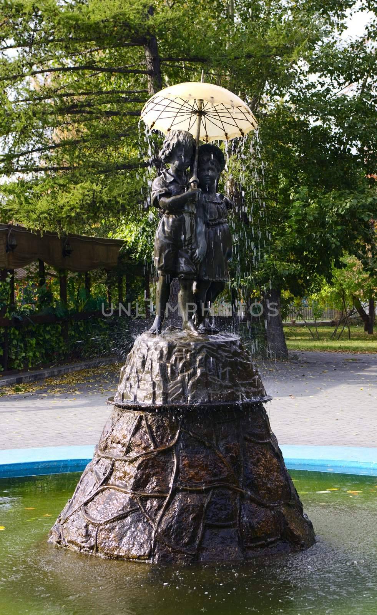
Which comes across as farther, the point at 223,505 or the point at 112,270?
the point at 112,270

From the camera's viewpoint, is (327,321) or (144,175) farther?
(327,321)

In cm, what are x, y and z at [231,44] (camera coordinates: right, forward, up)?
(88, 1434, 532)

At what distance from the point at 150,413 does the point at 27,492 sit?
2251mm

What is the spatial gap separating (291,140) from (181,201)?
1242 centimetres

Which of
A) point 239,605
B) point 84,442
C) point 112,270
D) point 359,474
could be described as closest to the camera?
point 239,605

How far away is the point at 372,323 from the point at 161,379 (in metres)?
29.1

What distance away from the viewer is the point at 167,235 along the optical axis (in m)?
4.78

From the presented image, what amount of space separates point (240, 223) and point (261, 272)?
1362 millimetres

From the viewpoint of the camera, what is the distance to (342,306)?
28250 mm

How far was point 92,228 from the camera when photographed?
937 inches

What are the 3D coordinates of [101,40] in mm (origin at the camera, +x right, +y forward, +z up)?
(-1715, 13922, 5246)

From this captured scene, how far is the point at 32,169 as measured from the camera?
14.8m

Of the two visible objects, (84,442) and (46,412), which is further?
(46,412)

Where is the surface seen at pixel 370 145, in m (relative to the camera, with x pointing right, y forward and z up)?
(4.26, 16.61, 3.81)

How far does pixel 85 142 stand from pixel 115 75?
3088mm

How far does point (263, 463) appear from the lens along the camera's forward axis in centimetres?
445

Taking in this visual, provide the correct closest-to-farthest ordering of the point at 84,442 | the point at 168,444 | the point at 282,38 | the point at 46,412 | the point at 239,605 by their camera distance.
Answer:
the point at 239,605 → the point at 168,444 → the point at 84,442 → the point at 46,412 → the point at 282,38

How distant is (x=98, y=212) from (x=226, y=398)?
10469mm

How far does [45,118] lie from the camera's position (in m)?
13.8

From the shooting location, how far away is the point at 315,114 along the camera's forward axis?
15930 millimetres

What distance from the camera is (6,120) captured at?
13.6 metres

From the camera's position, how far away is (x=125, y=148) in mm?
17219
